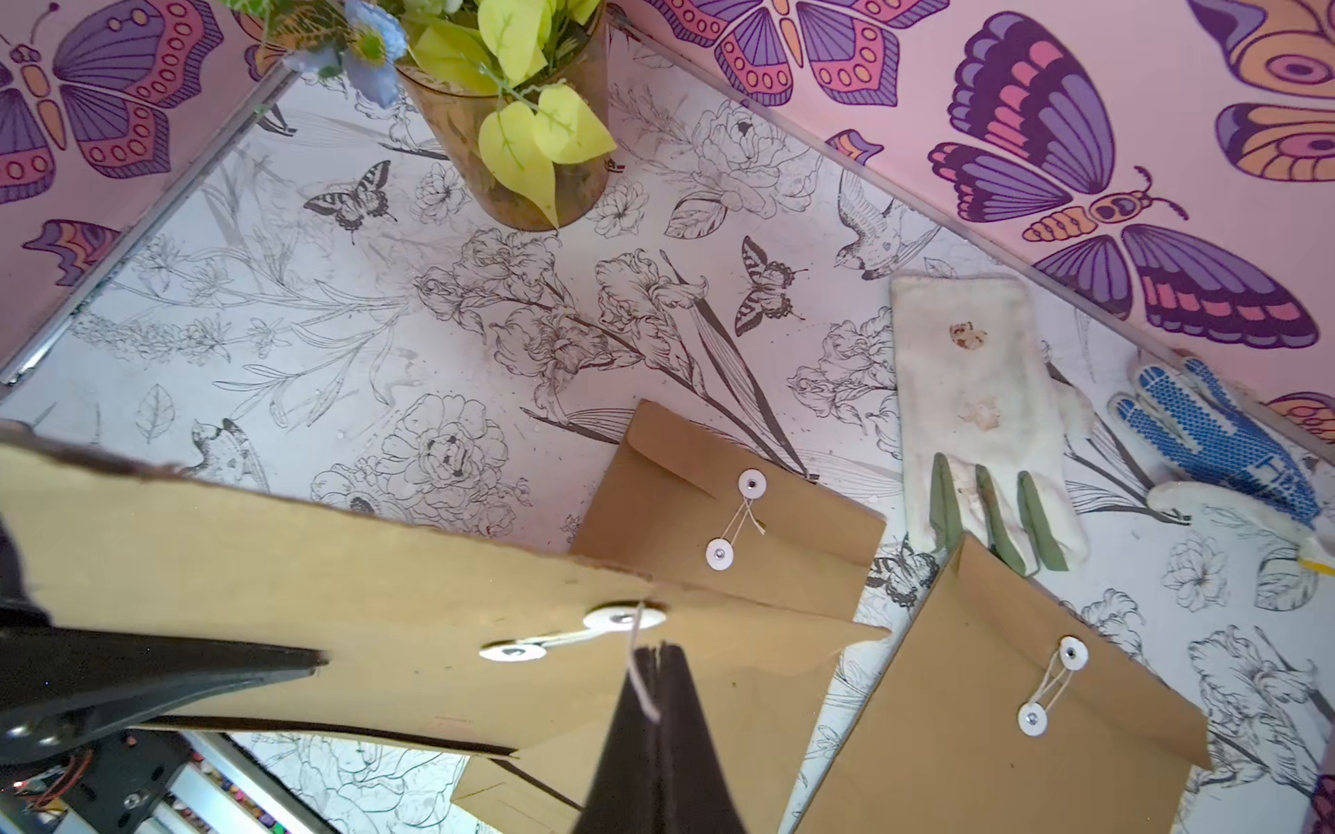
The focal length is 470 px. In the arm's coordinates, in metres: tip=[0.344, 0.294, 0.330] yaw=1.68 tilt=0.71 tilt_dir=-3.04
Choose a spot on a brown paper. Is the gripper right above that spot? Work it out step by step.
Brown paper: pixel (939, 766)
Where the gripper would land: (655, 568)
Offset right in the picture ≈ 0.231 m
Offset up in the picture ≈ -0.142 m
Picture right, in the arm's axes = (cos(yaw), sin(yaw)) = (cos(1.68), sin(1.68)) = (-0.109, 0.994)
Picture up, in the arm's axes = (-sin(yaw), cos(yaw)) = (-0.994, -0.109)
Move = offset right × picture right + offset up × picture up = 0.231 × (-0.109, 0.994) + (-0.142) × (-0.994, -0.109) = (0.116, 0.245) m
New position = tip + move = (0.344, 0.294) + (0.116, 0.245) = (0.460, 0.539) m
Distance to move = √(0.116² + 0.245²) = 0.271 m
Lined up (within 0.02 m)? 0.271 ≥ 0.02, so no
